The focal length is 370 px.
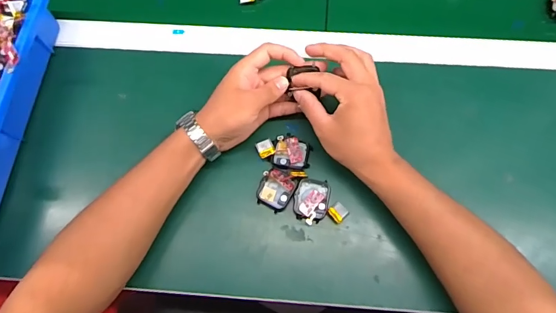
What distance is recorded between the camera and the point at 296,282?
0.41 meters

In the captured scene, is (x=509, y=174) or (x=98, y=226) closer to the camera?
(x=98, y=226)

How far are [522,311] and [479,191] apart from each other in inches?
5.63

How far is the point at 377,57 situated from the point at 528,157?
0.21 metres

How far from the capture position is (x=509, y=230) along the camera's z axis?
40.9 centimetres

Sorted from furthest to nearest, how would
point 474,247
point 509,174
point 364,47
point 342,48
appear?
point 364,47 → point 509,174 → point 342,48 → point 474,247

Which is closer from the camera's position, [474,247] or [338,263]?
[474,247]

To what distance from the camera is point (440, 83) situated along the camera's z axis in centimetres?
46.7

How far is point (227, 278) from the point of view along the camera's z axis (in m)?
0.41

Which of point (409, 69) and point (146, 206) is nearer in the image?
point (146, 206)

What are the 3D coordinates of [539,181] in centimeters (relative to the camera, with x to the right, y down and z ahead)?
(29.6, 2.8, 42.1)

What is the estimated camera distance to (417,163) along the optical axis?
17.37 inches

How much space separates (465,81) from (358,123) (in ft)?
0.65

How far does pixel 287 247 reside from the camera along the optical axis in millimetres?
414

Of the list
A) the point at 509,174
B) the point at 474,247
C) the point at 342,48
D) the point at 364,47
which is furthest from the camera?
the point at 364,47

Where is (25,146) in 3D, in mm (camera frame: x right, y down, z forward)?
(-307, -12, 452)

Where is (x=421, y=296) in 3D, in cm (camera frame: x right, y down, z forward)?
(14.9, 14.5, 38.5)

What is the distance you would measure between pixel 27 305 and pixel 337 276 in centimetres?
29.5

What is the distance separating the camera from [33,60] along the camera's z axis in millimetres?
446

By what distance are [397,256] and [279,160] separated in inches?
6.58

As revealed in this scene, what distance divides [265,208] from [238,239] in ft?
0.15

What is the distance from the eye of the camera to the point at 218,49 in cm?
50.5

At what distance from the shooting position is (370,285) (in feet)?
1.30
